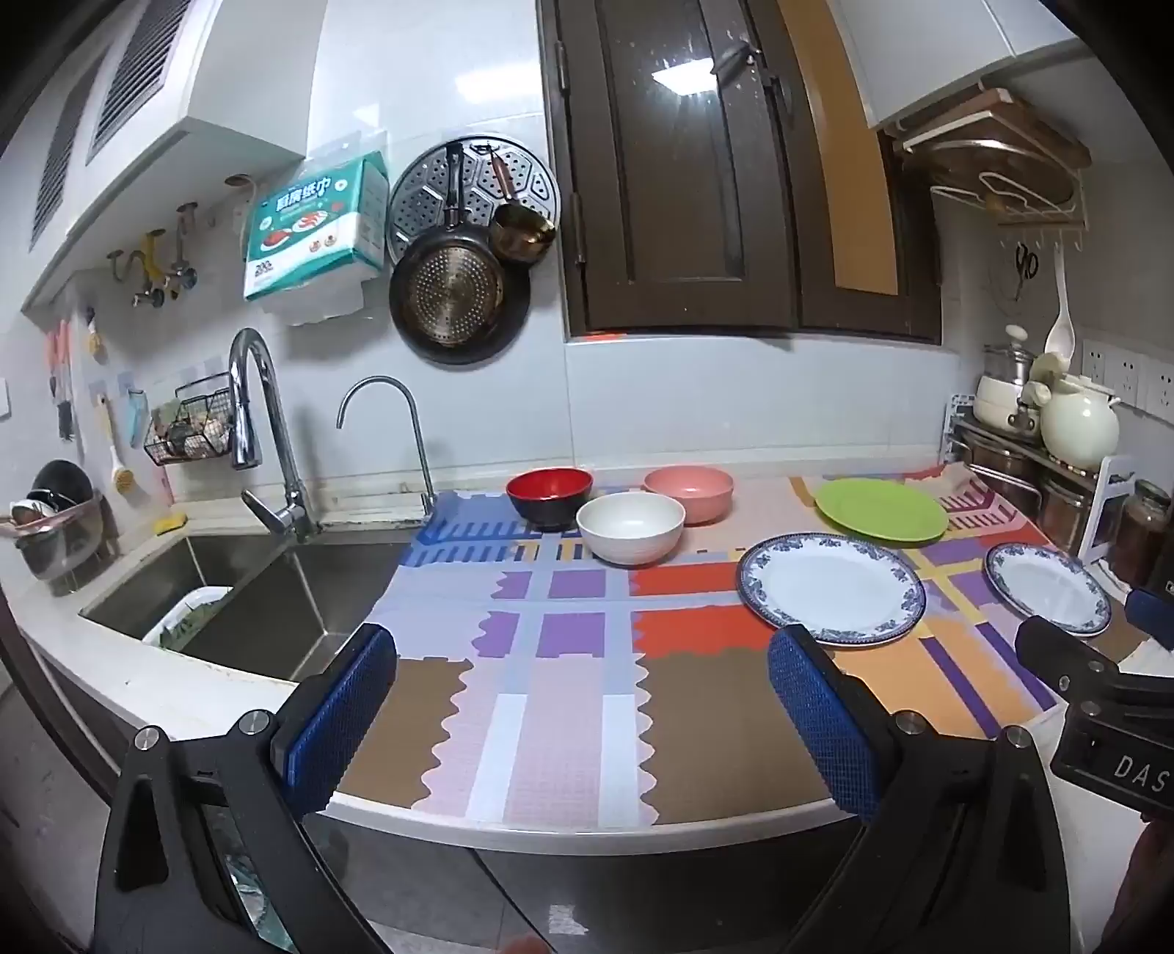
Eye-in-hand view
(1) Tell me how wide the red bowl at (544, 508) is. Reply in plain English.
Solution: I'd put it at 10.0 centimeters.
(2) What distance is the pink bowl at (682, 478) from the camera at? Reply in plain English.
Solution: Close to 66.6 centimeters.
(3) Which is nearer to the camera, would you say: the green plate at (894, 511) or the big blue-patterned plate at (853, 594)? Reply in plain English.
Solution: Should be the big blue-patterned plate.
